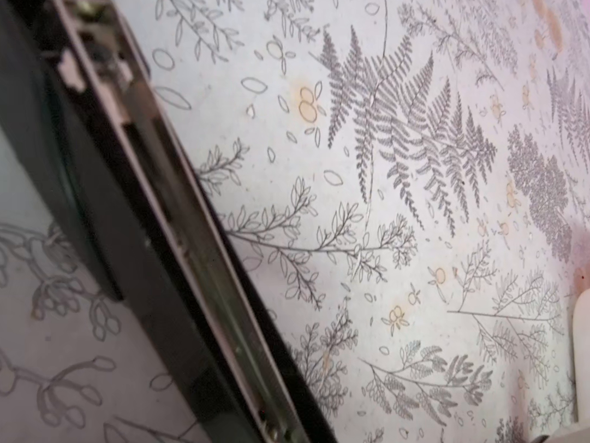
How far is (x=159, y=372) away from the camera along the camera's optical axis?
0.10 metres

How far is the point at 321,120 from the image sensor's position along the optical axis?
159 millimetres

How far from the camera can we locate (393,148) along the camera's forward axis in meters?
0.18

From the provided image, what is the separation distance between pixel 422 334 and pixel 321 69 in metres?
0.12

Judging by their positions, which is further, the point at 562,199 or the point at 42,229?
the point at 562,199

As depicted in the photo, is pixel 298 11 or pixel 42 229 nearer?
pixel 42 229

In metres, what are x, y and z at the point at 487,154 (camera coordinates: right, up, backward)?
(0.131, 0.042, -0.243)

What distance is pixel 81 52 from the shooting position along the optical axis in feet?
0.26

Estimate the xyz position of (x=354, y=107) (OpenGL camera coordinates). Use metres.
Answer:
(0.028, 0.048, -0.172)

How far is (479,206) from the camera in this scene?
227 millimetres

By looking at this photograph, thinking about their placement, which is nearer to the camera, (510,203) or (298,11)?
(298,11)

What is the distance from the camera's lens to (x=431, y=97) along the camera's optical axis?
0.699 ft

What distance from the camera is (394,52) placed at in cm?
19.7

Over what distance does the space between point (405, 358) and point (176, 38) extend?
0.493ft

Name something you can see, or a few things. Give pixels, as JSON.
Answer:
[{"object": "stapler", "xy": [166, 230]}]

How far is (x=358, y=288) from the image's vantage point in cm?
15.5

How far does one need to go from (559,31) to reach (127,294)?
0.47 meters

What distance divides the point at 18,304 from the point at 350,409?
0.373 ft
